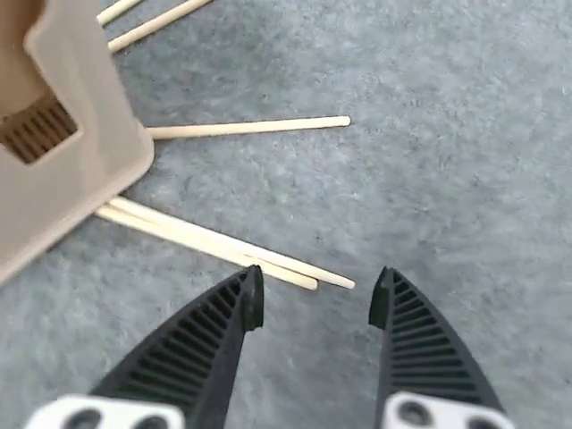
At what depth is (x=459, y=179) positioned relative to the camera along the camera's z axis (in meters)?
0.24

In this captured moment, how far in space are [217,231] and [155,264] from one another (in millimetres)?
34

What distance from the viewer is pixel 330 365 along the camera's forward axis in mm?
196

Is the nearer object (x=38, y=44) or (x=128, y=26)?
(x=38, y=44)

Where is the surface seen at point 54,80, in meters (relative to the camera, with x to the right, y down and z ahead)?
(-0.069, -0.039, 0.123)

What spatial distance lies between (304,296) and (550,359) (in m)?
0.13

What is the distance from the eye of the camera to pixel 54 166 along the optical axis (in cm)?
15.3

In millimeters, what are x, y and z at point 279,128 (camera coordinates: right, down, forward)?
(-2, -48, 236)

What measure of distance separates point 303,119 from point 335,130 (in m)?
0.02

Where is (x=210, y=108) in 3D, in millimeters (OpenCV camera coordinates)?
(-42, -59, 235)

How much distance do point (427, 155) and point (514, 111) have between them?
73 millimetres

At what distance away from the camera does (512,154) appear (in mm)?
251

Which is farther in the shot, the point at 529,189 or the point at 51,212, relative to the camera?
the point at 529,189

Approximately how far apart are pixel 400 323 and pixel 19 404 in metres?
0.17

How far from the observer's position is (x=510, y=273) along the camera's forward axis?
22.3cm

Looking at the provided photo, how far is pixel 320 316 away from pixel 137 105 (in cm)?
15.3

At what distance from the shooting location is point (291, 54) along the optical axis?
256 mm

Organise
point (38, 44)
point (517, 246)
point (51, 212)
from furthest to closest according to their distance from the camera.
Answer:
point (517, 246), point (51, 212), point (38, 44)

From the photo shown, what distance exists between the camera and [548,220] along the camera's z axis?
238 mm

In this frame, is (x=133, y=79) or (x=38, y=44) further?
(x=133, y=79)

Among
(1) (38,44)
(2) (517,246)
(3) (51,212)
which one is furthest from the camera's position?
(2) (517,246)

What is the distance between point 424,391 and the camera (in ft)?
0.28

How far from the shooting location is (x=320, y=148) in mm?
235
